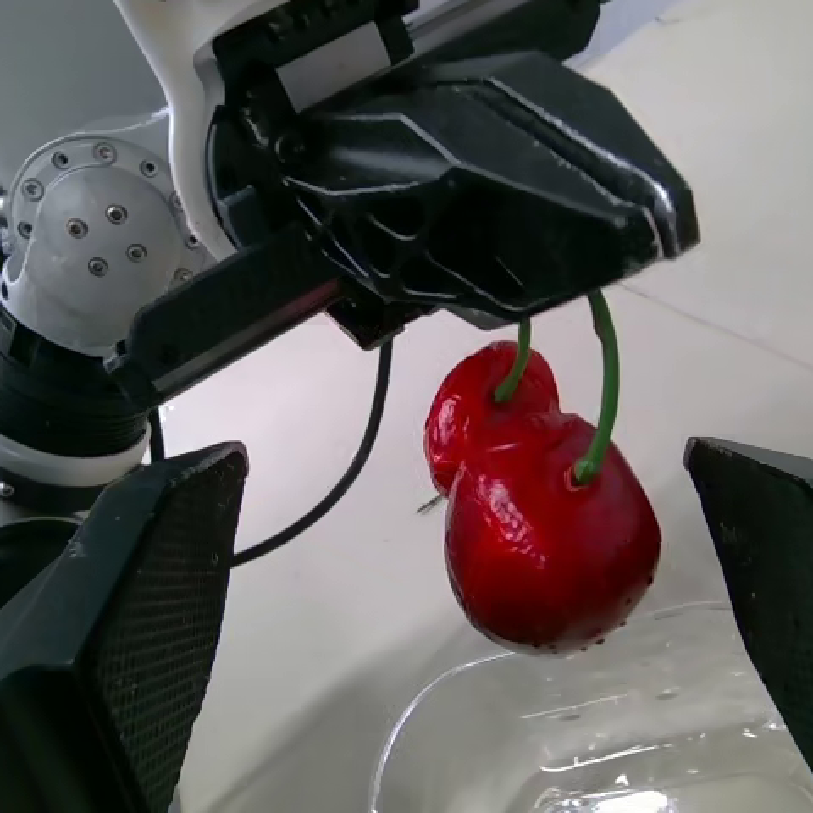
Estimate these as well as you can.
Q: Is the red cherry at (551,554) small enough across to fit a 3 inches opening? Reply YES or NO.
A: YES.
